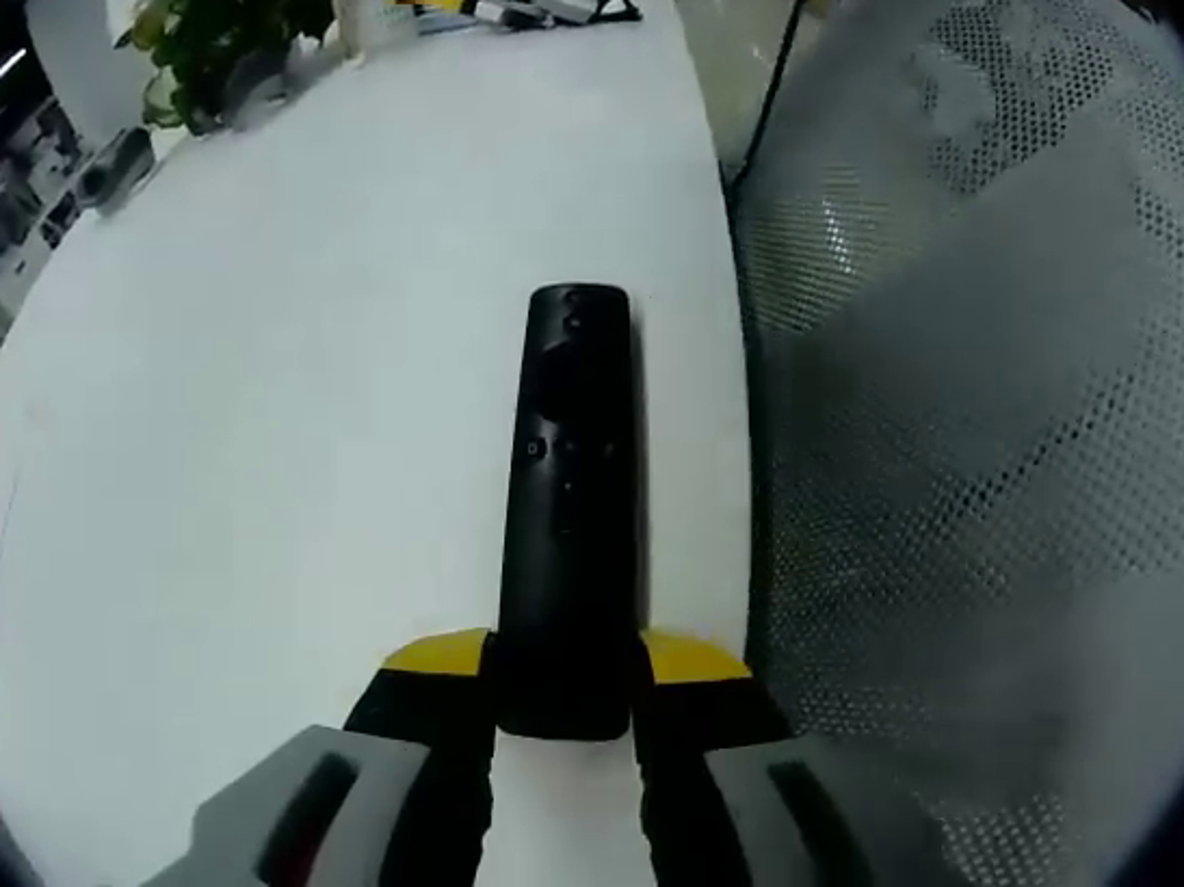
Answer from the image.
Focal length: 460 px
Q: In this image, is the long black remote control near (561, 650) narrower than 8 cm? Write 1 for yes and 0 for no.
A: 1
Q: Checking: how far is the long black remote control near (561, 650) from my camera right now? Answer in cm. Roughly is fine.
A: 10 cm
